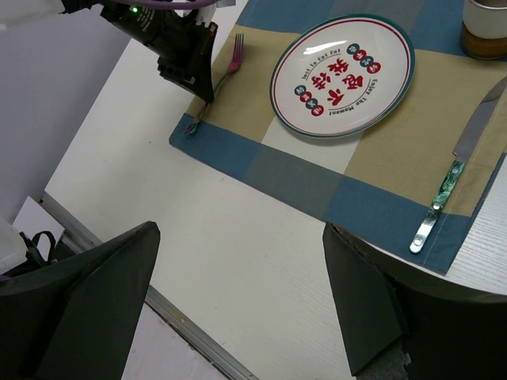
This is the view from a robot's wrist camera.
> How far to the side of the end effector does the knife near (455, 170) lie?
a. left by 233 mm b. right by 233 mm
b.
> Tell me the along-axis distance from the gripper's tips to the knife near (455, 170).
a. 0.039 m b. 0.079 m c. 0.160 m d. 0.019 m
c.
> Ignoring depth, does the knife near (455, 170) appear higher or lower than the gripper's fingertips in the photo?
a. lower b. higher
b.
